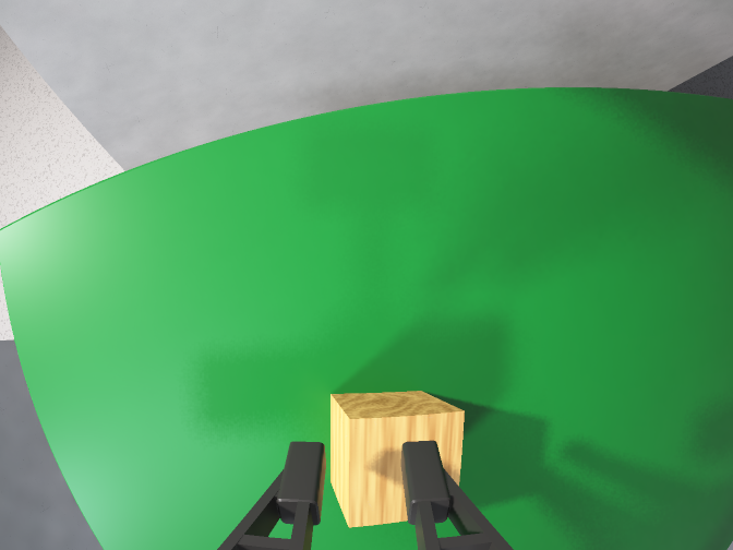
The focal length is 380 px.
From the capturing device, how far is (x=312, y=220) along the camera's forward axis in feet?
0.556

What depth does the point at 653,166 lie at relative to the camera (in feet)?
0.794

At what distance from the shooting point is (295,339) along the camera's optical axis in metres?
0.162

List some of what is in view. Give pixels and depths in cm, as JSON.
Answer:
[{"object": "block", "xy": [377, 445], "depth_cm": 12.2}]

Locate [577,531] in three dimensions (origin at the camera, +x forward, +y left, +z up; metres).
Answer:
(0.190, -0.146, -0.177)

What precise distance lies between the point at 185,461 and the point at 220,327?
65 mm

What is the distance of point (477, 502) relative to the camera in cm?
17.4

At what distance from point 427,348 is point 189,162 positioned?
143 mm

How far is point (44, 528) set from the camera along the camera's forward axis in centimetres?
30.5

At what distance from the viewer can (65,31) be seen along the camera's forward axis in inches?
7.06

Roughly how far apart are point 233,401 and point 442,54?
1.551 feet

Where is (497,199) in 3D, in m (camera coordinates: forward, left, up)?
(0.195, -0.072, 0.042)

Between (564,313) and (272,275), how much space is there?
163mm

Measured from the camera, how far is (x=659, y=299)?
226 mm

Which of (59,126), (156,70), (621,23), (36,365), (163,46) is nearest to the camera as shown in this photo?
(36,365)

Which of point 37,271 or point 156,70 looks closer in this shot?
point 37,271

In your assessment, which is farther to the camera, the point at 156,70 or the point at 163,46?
the point at 156,70

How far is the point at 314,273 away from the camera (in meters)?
0.167
